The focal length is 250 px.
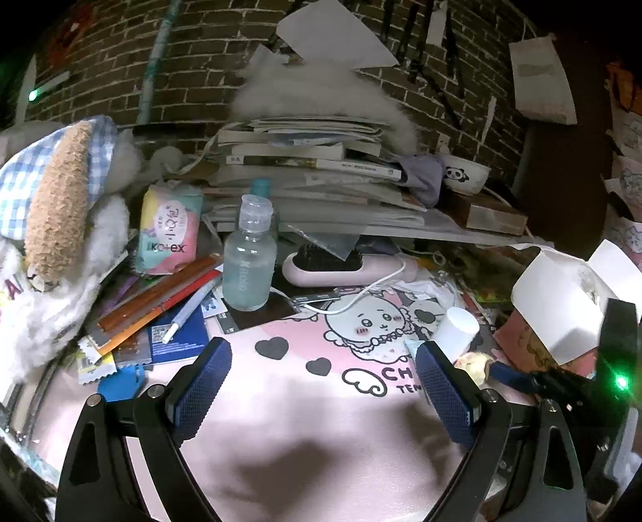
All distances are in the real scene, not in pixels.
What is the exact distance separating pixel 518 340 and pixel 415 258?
20.2cm

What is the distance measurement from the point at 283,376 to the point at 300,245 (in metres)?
0.157

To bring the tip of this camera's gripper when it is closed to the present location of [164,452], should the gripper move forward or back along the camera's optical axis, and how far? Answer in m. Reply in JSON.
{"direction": "back", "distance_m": 0.088}

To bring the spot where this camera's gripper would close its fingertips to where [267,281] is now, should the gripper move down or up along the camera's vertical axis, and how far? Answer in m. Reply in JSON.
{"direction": "up", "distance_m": 0.028}

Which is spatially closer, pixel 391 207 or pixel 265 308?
pixel 265 308

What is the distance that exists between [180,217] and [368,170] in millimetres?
252

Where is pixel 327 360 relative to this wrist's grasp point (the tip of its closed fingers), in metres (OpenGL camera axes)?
(0.006, -0.040, -0.074)

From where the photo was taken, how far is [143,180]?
0.921 ft

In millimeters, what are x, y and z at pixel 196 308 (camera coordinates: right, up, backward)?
(-118, -33, -213)

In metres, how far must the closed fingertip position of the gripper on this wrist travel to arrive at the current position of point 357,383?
0.085

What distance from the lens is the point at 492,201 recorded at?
375 millimetres

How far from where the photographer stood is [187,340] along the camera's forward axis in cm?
18.1

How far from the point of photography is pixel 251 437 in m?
0.131

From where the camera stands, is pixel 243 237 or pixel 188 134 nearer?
pixel 243 237

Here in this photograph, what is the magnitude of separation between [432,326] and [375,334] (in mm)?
85

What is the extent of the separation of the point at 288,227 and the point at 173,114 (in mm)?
523

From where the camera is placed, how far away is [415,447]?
141mm

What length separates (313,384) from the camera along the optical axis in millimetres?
180

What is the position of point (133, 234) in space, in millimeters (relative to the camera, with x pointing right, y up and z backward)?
(-218, 46, -224)

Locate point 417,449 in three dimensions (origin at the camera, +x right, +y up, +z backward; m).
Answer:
(0.071, -0.130, -0.139)

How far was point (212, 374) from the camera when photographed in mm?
89

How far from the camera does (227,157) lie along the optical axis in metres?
0.325

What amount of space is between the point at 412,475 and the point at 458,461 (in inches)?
1.73

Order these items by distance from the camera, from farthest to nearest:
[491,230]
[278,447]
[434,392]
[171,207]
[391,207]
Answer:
[491,230] → [391,207] → [171,207] → [278,447] → [434,392]

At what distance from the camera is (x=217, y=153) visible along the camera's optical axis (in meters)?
0.337

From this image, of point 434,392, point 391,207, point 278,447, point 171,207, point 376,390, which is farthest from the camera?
point 391,207

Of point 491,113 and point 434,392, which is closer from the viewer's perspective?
point 434,392
